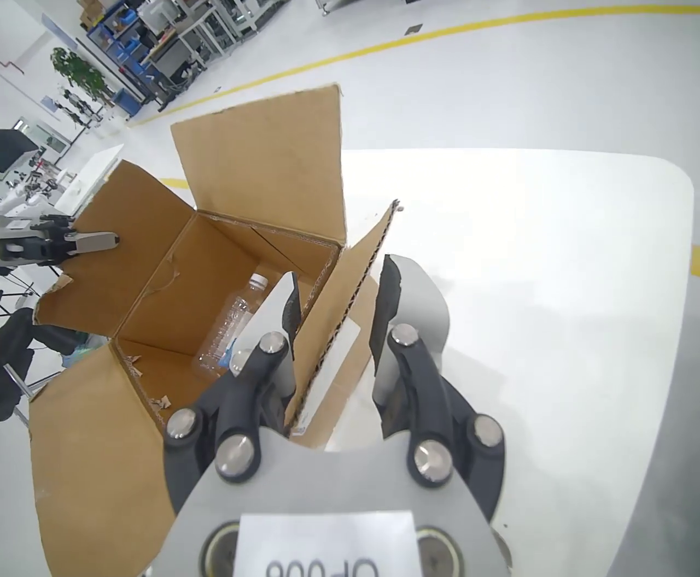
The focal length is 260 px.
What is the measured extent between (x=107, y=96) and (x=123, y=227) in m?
6.68

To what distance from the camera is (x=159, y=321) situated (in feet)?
1.30

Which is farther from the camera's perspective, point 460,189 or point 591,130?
point 591,130

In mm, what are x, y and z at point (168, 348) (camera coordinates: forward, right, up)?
(415, -274, -112)

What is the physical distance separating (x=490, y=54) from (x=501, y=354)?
6.150ft

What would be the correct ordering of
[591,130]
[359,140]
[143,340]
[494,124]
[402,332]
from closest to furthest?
[402,332] < [143,340] < [591,130] < [494,124] < [359,140]

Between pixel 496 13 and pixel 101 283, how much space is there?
2.46 metres

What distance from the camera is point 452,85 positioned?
4.618ft

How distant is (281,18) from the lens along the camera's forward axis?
353.9cm

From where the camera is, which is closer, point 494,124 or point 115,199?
point 115,199

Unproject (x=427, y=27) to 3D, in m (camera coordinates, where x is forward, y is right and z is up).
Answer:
(1.770, 0.640, 1.820)

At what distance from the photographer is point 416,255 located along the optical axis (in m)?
0.38

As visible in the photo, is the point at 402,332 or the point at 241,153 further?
the point at 241,153

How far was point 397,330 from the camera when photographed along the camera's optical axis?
8.8cm

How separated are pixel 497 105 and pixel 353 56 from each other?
4.762ft

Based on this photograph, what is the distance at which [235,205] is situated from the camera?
340mm

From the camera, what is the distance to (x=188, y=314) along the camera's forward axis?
16.85 inches

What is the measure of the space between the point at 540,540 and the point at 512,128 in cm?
142.4

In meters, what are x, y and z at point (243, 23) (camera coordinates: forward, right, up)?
(3.674, -1.430, 3.817)

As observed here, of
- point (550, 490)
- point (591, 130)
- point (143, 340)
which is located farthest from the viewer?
point (591, 130)

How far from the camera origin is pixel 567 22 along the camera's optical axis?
4.010 ft

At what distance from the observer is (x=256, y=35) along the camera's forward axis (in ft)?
12.38

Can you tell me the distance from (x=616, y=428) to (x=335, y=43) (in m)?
3.14
